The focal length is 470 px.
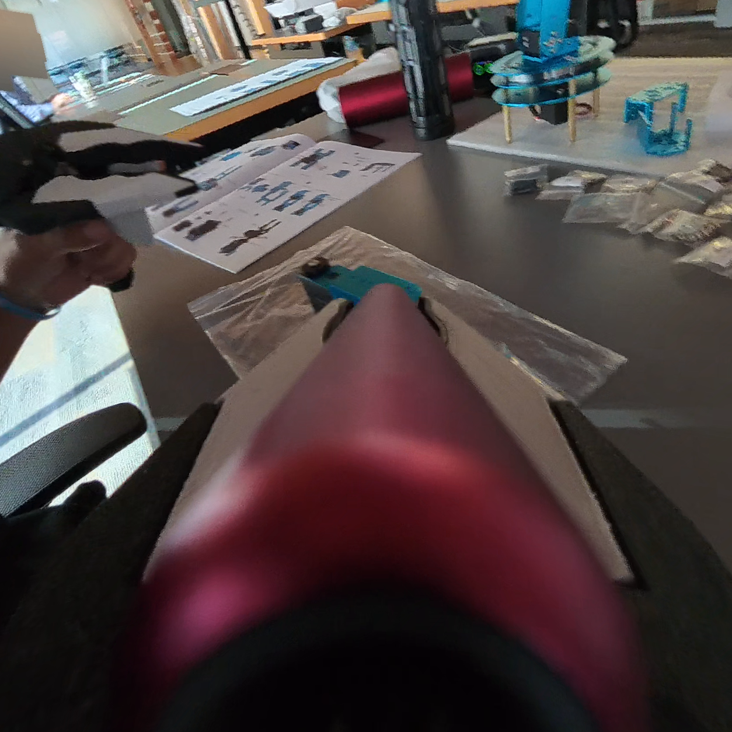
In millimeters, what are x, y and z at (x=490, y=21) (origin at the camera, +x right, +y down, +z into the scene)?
(444, -1216, 1605)

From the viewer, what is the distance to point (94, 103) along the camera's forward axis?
2.21 metres

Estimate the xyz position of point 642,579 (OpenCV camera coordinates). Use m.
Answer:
(0.037, 0.029, 0.062)

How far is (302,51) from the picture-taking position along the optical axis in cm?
294.3

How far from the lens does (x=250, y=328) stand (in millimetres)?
385

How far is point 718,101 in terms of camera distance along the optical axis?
414 mm

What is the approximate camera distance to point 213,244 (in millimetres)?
534

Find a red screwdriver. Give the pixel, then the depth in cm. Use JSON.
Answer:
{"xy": [377, 463], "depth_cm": 5.2}

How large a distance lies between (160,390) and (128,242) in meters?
0.12

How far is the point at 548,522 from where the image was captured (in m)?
0.07

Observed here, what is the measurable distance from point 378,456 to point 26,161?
15.18 inches

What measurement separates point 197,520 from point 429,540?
0.135ft

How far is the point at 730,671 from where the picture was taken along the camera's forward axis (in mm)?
52

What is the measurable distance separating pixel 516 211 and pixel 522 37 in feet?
0.71

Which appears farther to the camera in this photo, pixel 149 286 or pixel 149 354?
pixel 149 286

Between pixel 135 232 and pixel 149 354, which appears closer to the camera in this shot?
pixel 135 232

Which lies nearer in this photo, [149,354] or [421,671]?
[421,671]

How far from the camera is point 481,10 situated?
1.60 m
